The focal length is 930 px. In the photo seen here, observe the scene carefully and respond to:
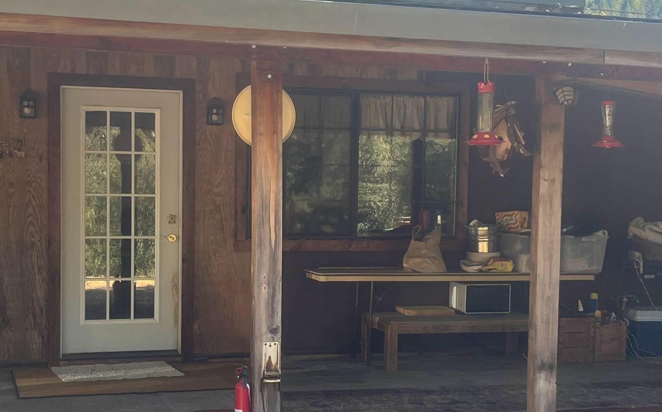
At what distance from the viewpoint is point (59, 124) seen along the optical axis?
6.19 meters

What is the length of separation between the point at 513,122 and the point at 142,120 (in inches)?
100

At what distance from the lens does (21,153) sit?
6141 mm

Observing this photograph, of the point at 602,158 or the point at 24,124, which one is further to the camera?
the point at 602,158

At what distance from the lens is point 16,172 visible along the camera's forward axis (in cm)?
615

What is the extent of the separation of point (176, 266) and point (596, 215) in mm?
3303

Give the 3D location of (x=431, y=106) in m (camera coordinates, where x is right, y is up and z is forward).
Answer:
(0.75, 0.75, 7.00)

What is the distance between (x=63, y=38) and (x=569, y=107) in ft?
13.3

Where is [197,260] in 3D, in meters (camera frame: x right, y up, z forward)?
(-0.94, -0.38, 6.57)

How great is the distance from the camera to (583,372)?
6718mm

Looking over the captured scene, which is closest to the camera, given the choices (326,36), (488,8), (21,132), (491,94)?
(326,36)

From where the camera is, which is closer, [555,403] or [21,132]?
[555,403]

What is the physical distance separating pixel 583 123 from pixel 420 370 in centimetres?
234

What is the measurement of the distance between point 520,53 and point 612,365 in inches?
128

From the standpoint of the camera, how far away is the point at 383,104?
6893 mm

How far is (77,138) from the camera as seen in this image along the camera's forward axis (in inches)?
247

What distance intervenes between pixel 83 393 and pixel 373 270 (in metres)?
2.19

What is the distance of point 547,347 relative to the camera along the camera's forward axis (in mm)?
5044

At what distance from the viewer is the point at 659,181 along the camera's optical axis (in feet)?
24.9

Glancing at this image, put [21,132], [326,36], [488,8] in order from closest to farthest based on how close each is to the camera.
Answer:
[326,36] → [21,132] → [488,8]

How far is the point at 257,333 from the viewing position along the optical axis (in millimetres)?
4552

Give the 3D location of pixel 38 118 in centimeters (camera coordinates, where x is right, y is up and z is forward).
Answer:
(-196, 59, 616)

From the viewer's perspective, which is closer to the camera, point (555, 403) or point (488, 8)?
point (555, 403)
